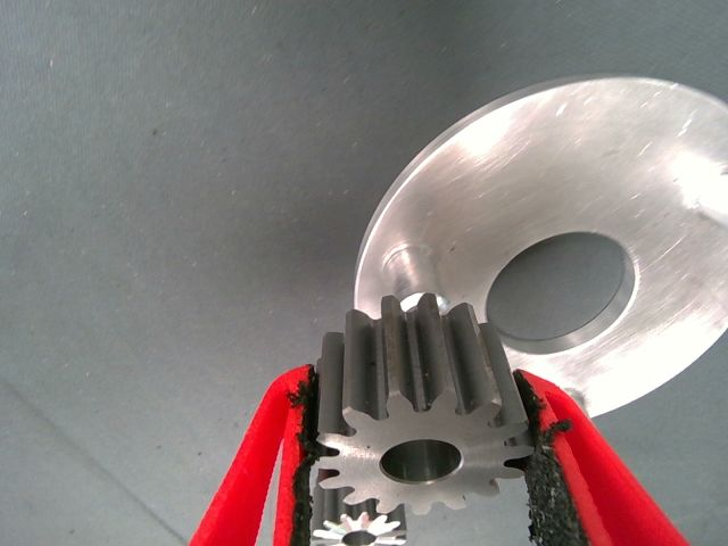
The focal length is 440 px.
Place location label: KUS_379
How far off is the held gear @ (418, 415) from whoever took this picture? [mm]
The camera is 75 millimetres from the held gear @ (418, 415).

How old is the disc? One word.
Unknown

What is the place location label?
The place location label is KUS_379.

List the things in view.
There are two metal gears, a shiny metal disc with pins, red gripper fingers with black pads, and a gray surface.

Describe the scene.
A gripper with red fingers and worn black pads holds a metal gear with a round hole through its center. Behind it, a shiny metal disc with a central hole and pins lies on a gray surface. Another gear is partly visible below the held one.

